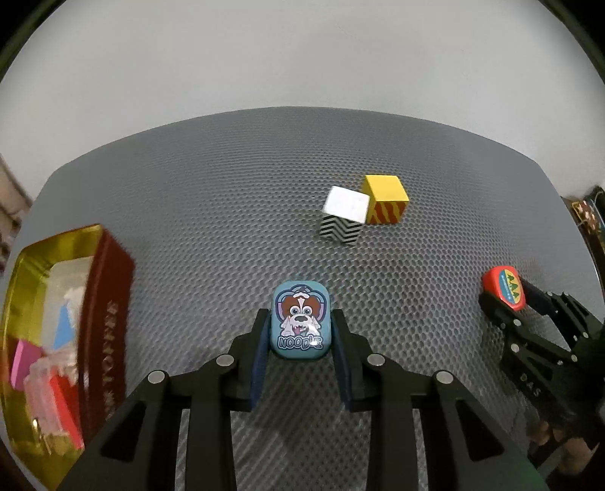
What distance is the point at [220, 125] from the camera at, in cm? 27.4 centimetres.
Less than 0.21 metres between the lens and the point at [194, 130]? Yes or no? No.
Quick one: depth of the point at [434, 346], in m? 0.136 metres.
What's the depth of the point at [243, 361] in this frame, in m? 0.078 metres.
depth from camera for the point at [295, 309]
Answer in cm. 11.0 centimetres.
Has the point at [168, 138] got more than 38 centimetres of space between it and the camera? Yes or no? No.
